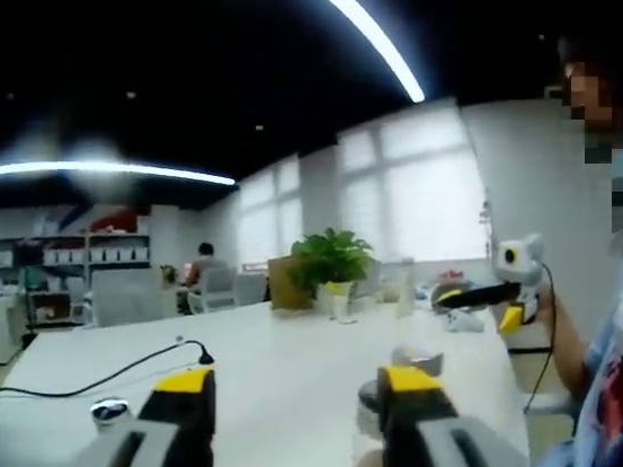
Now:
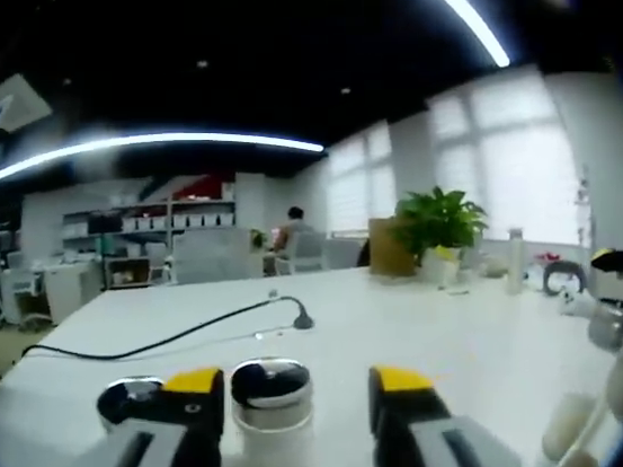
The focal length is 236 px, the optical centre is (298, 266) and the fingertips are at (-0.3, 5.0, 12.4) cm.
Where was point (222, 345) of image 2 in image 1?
[149, 380]
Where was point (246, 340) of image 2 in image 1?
[165, 375]
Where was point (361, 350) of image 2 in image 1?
[259, 380]
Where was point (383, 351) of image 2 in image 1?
[278, 379]
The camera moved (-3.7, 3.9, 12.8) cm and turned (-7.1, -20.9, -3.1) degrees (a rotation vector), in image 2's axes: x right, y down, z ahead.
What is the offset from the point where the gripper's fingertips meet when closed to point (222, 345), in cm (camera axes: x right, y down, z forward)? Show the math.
Same point in image 1: (149, 380)
Lens distortion: too large to triangulate
Depth by eye ≈ 34.6 cm
Right of the camera ≈ -12.0 cm
Down from the camera ≈ 12.6 cm
From the fingertips = (right, down, depth) - fingertips = (-12.0, 12.6, 34.6) - (-0.3, 5.0, 12.4) = (-11.7, 7.6, 22.2) cm
Between the fingers? no
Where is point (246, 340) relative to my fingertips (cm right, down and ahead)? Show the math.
Same point in image 1: (165, 375)
Lens distortion: too large to triangulate
Depth by eye ≈ 37.1 cm
Right of the camera ≈ -8.6 cm
Down from the camera ≈ 12.2 cm
From the fingertips = (right, down, depth) - fingertips = (-8.6, 12.2, 37.1) - (-0.3, 5.0, 12.4) = (-8.3, 7.2, 24.7) cm
Between the fingers? no
